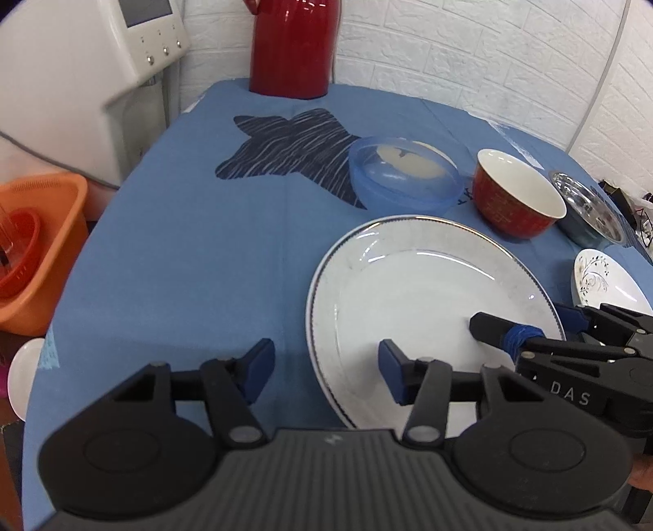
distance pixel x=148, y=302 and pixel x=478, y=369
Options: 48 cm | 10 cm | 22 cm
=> 22 cm
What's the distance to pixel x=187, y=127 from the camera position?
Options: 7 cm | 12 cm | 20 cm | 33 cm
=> 33 cm
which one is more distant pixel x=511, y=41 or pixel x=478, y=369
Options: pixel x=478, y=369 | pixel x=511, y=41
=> pixel x=511, y=41
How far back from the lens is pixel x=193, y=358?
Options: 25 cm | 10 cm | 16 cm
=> 16 cm
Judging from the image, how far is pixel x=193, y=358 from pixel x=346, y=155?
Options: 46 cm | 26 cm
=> 26 cm
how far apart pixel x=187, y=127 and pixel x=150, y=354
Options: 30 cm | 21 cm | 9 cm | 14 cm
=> 30 cm
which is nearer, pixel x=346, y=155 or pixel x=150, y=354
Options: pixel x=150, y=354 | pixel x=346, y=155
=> pixel x=150, y=354
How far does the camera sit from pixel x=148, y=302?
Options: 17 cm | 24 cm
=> 17 cm
